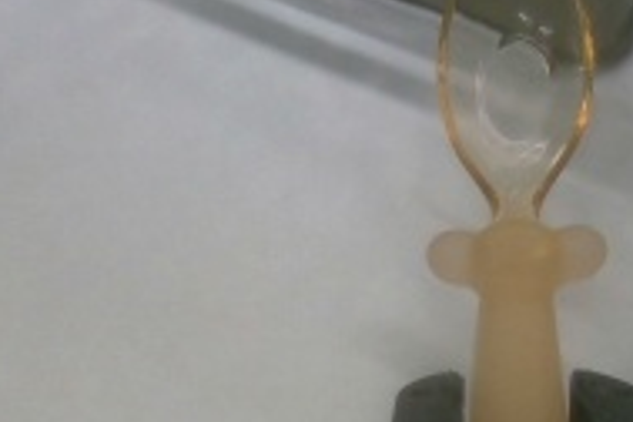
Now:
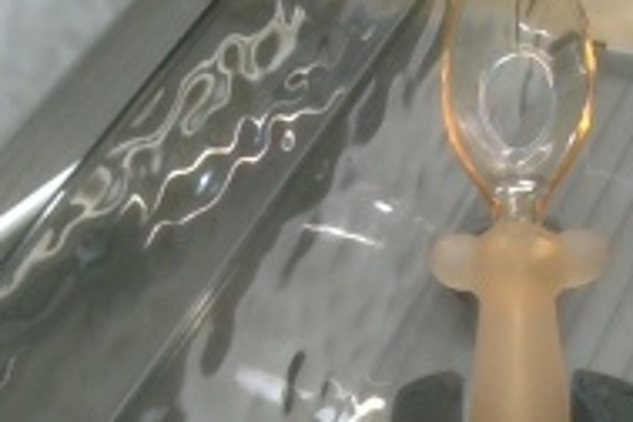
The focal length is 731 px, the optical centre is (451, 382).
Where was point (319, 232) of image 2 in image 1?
moved
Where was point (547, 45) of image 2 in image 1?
moved
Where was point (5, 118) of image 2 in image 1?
out of view
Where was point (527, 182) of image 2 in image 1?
moved
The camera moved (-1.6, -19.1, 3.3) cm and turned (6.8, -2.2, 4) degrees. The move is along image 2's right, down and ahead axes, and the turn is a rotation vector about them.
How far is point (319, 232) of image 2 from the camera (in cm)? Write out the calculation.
Same point in image 1: it moved, so can't triangulate
Depth by eye ≈ 17.6 cm
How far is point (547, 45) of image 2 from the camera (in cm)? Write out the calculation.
Same point in image 1: it moved, so can't triangulate
Depth by eye ≈ 11.3 cm
